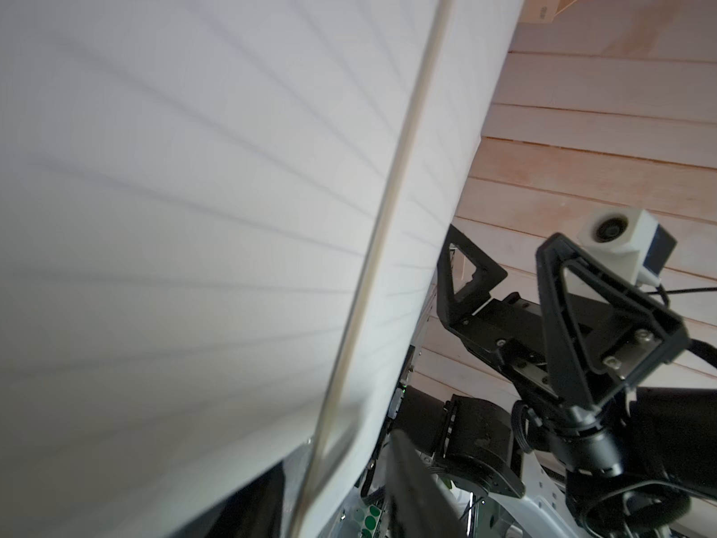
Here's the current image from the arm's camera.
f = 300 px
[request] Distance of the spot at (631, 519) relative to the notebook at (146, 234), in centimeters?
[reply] About 36.0 centimeters.
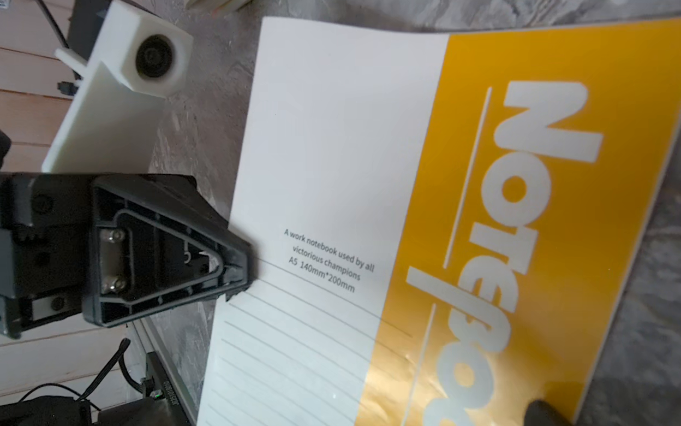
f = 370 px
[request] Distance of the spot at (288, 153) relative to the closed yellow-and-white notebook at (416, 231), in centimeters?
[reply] About 6.0 centimeters.
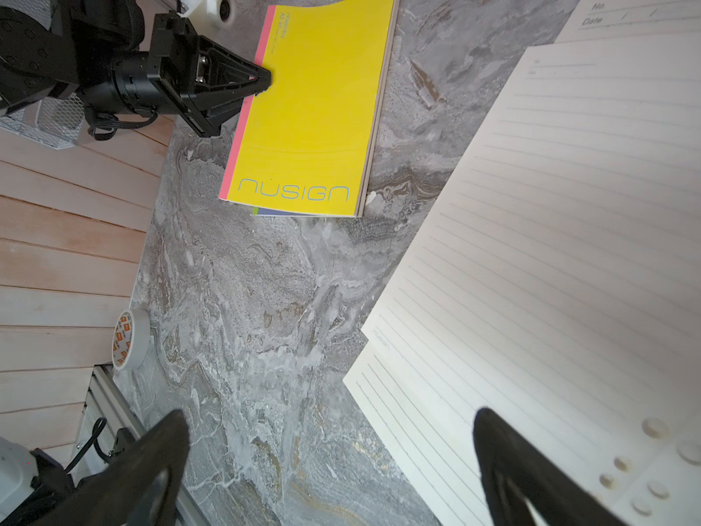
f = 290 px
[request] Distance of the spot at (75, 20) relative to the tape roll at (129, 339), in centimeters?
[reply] About 39.5 centimeters.
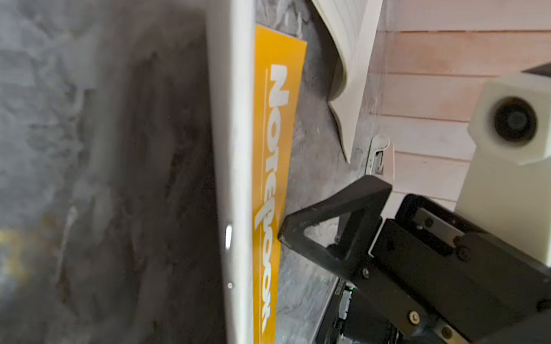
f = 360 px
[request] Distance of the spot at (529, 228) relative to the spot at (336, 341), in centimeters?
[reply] About 31.4 centimeters.
